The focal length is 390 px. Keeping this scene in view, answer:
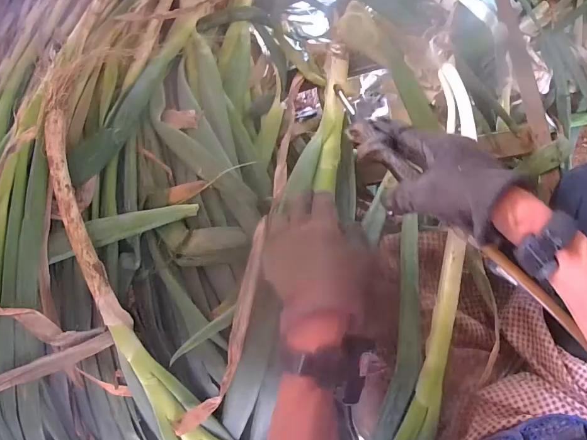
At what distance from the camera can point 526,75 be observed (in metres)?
0.432

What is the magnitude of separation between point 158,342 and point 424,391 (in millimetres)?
293

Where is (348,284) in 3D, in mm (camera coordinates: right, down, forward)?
(48, 58, 339)

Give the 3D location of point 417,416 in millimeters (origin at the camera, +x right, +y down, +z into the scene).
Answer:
(125, 213, 362)

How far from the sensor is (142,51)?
412 millimetres

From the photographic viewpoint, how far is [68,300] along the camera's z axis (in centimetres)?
36.3

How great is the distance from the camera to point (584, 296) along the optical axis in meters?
0.226

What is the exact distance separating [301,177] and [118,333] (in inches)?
10.47

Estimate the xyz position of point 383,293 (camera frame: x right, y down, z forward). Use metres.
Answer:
(0.094, 0.078, 0.396)

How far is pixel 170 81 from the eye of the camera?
44.4 centimetres

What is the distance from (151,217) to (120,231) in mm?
38

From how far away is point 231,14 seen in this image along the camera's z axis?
476 millimetres

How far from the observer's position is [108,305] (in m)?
0.339

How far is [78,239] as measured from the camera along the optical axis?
0.336 meters

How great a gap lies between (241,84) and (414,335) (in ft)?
1.155

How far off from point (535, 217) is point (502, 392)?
0.232 m

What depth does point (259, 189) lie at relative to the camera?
43.5cm

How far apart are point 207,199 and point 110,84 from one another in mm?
178
